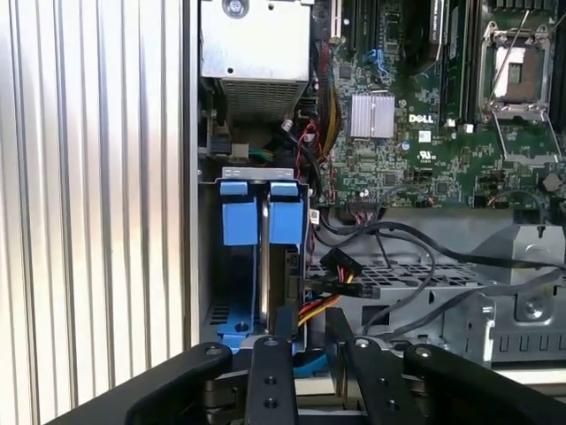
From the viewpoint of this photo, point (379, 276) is 12.7 in away.
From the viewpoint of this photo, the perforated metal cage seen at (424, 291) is 11.6 in away.
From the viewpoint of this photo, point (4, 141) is 7.4 in away.
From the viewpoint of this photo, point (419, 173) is 14.4 in away.
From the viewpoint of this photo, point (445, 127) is 14.2 in away.
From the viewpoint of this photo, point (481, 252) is 13.1 in away.
